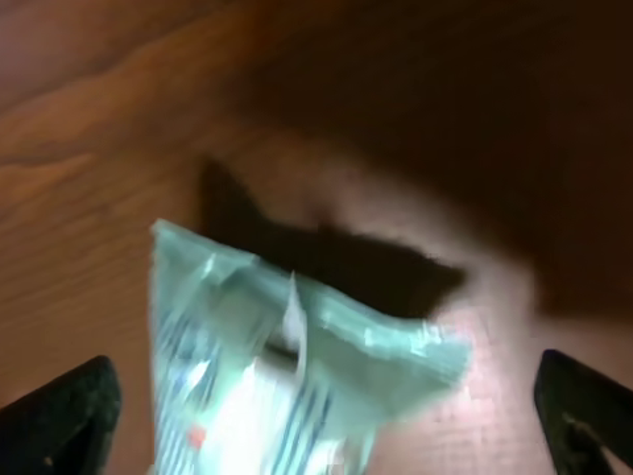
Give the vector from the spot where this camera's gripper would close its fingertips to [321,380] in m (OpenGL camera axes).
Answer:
(0.001, 0.000, -0.007)

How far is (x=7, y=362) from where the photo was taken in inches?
7.30

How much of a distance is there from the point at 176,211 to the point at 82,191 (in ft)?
0.119

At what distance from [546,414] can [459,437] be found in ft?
0.138

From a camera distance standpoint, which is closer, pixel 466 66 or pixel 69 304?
pixel 466 66

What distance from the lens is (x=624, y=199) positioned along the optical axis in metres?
0.094

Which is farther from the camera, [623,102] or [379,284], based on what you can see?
[379,284]

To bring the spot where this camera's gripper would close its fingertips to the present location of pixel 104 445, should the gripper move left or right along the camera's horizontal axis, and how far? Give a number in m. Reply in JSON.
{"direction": "left", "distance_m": 0.045}

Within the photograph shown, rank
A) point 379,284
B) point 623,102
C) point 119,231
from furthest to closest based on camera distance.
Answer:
point 119,231
point 379,284
point 623,102

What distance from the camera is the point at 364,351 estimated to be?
10.9cm

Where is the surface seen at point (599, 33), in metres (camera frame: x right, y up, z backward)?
(0.058, 0.042, -0.086)

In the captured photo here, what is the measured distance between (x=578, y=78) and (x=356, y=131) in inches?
1.95

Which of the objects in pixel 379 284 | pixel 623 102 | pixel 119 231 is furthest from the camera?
pixel 119 231

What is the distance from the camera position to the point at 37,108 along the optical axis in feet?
0.450

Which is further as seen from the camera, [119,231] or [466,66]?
[119,231]

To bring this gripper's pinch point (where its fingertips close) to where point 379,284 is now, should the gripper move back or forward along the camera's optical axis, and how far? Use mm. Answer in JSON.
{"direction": "forward", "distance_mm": 24}

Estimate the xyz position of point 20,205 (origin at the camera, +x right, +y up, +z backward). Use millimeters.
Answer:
(-106, 12, -153)

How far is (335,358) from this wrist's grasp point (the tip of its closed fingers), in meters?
0.012

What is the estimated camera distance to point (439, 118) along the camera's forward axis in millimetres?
101

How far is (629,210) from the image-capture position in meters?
0.095

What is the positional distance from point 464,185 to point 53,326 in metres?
0.162

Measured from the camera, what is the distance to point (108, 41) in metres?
0.122

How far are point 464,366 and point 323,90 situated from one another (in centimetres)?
8.4

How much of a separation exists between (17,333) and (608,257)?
0.211 metres

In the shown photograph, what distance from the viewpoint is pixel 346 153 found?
4.36 inches

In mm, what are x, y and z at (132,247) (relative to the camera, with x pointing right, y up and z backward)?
(-61, -3, -143)

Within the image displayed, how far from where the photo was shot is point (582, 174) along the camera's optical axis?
9.5cm
